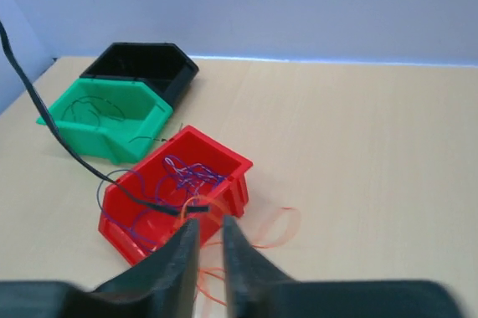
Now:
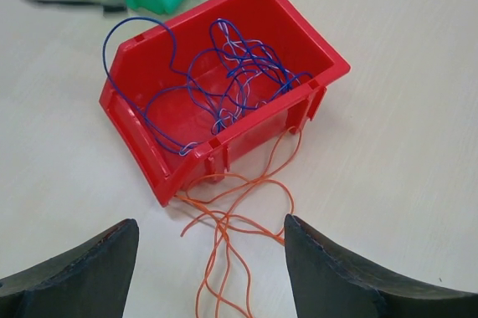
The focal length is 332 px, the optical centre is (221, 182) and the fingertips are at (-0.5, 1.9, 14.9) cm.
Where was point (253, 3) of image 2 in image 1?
[187, 143]
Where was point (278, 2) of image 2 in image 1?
[201, 138]
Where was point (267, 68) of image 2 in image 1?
[207, 178]
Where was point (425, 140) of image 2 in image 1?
[333, 196]
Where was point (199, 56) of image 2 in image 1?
[161, 183]
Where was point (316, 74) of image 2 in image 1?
[231, 172]
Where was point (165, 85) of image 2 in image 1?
[142, 208]
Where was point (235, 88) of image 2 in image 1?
[190, 197]
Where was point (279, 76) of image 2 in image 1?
[217, 181]
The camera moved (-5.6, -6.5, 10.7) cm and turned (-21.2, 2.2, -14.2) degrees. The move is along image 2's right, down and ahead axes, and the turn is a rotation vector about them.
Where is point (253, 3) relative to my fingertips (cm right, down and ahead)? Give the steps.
In image 1: (187, 143)
Lens distortion: small
With the camera's turn undone = (187, 143) rotated by (21.2, -2.2, 14.2) degrees = (198, -3)
Shift in x = 198 - 253 = -55 px
Pixels from centre = 198 - 221 = -23 px
Depth = (focal length * move right - pixels from centre * move ahead) / shift = (332 * (-5.6) - (-23) * 10.7) / (-55) = (-1859.2 - (-246.1)) / (-55) = -1613.1 / (-55) = 29.3 cm
Right of the camera = (x - centre x) * depth / focal length = (253 - 221) * 29.3 / 332 = 2.8 cm
Down from the camera = (y - centre y) * depth / focal length = (3 - 182) * 29.3 / 332 = -15.8 cm
Offset = (right, down, depth) - fingertips = (2.8, -15.8, 29.3) - (-0.5, 1.9, 14.9) = (3.3, -17.7, 14.4) cm
Would closing now pinch that exact spot? no
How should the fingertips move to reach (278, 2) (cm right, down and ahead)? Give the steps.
In image 1: (201, 138)
Lens distortion: small
With the camera's turn undone = (201, 138) rotated by (21.2, -2.2, 14.2) degrees = (214, -5)
Shift in x = 214 - 278 = -64 px
Pixels from centre = 214 - 221 = -7 px
Depth = (focal length * move right - pixels from centre * move ahead) / shift = (332 * (-5.6) - (-7) * 10.7) / (-64) = (-1859.2 - (-74.9)) / (-64) = -1784.3 / (-64) = 27.9 cm
Right of the camera = (x - centre x) * depth / focal length = (278 - 221) * 27.9 / 332 = 4.8 cm
Down from the camera = (y - centre y) * depth / focal length = (2 - 182) * 27.9 / 332 = -15.1 cm
Offset = (right, down, depth) - fingertips = (4.8, -15.1, 27.9) - (-0.5, 1.9, 14.9) = (5.3, -17.0, 13.0) cm
Would closing now pinch that exact spot? no
